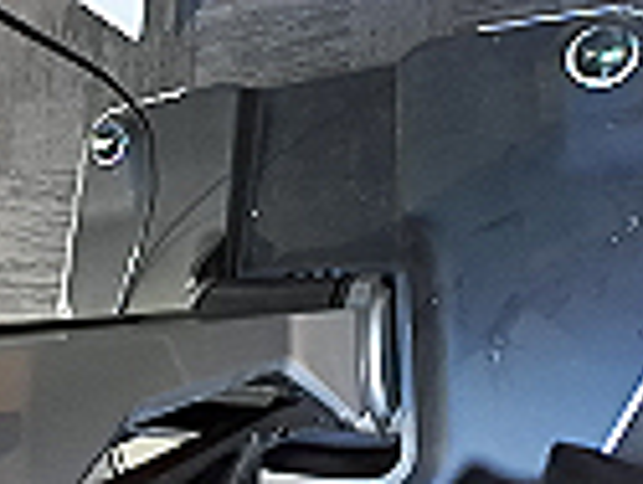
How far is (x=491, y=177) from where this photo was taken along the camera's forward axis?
1.332 feet

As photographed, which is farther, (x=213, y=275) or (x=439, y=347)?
(x=213, y=275)

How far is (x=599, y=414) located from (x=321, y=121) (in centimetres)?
39.8

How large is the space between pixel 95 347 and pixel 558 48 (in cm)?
44.5

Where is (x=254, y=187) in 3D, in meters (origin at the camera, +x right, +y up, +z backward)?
(-0.078, 0.063, -0.529)

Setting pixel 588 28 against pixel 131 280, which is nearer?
pixel 588 28

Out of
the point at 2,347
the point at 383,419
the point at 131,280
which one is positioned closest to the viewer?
the point at 2,347

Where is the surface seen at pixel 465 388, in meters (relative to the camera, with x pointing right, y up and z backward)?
(0.122, -0.124, -0.375)

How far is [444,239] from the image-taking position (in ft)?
1.341

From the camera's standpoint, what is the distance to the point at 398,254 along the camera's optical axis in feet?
1.402

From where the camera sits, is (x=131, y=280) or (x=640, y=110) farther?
(x=131, y=280)

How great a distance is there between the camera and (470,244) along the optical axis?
39.9 centimetres

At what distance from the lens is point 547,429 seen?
0.347 meters

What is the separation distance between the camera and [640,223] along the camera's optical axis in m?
0.356

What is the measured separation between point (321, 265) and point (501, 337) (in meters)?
0.188

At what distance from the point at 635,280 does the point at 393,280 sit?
191 mm

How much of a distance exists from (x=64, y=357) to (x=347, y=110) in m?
0.445

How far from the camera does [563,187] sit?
382mm

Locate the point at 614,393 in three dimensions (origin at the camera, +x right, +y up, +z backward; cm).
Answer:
(22.6, -11.7, -33.7)

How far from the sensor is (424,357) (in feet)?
1.283

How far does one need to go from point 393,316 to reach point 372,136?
0.718ft

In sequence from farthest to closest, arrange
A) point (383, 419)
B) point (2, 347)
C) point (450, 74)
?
point (450, 74) > point (383, 419) > point (2, 347)

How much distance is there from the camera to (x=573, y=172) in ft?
1.253
